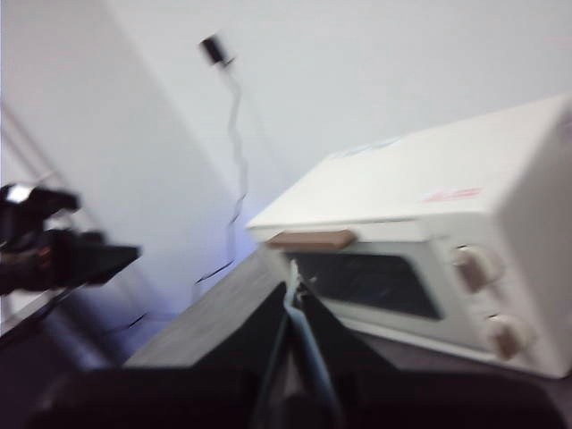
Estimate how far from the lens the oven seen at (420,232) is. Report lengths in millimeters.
344

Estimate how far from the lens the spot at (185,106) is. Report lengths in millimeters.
1299

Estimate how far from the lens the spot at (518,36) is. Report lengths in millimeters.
602

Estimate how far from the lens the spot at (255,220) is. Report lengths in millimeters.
567

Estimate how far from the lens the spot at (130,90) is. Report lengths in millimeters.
1267

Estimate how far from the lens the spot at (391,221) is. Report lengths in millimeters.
362

